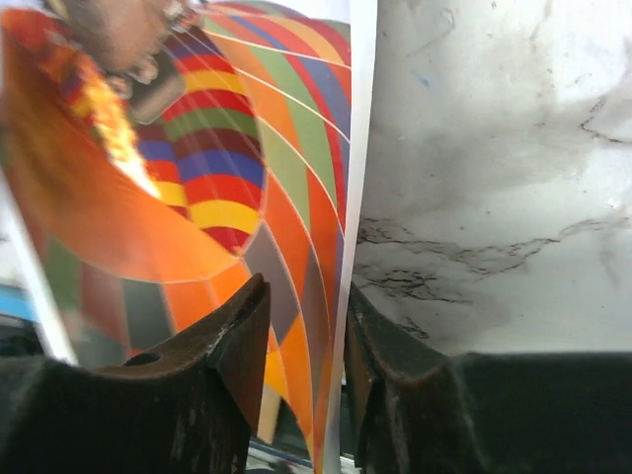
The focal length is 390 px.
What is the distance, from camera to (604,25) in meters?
0.116

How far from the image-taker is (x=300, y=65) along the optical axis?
0.527 ft

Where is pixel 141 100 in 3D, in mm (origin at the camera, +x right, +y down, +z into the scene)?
(-96, -76, 209)

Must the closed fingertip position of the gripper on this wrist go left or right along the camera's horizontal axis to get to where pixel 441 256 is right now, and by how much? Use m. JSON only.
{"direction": "right", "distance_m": 0.057}

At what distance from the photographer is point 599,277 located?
0.444 ft

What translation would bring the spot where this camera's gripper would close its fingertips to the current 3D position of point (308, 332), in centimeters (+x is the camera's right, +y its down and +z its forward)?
(0.1, 2.5, 3.7)

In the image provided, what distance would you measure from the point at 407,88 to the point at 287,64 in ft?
0.170

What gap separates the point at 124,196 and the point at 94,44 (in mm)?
84

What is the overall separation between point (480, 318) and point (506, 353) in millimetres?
19

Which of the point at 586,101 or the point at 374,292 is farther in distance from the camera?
the point at 374,292

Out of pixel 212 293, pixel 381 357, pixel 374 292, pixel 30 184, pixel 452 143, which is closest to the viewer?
pixel 381 357

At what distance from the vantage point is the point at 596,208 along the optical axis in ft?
0.426

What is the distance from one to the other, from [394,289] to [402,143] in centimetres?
6.6

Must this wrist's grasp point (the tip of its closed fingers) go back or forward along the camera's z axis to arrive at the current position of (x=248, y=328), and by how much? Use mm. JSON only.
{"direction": "back", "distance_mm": 46}

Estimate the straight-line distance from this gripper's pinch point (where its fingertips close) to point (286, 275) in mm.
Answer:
40

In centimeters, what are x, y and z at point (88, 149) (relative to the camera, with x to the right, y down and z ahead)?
(-14.2, -5.5, 23.5)

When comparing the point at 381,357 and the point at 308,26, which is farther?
the point at 308,26

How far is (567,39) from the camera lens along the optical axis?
0.121m

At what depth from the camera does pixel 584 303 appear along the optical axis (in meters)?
0.140

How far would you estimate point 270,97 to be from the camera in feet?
0.563

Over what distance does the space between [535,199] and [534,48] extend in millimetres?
51

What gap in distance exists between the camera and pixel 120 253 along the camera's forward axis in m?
0.251

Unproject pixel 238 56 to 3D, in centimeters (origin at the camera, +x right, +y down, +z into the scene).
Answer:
(-3.6, -8.2, 17.3)

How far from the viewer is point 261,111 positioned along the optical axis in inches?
6.92

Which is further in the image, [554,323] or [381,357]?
[554,323]

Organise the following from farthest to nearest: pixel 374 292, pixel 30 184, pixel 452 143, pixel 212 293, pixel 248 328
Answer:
pixel 30 184 → pixel 212 293 → pixel 374 292 → pixel 452 143 → pixel 248 328

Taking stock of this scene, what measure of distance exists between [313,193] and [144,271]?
140 mm
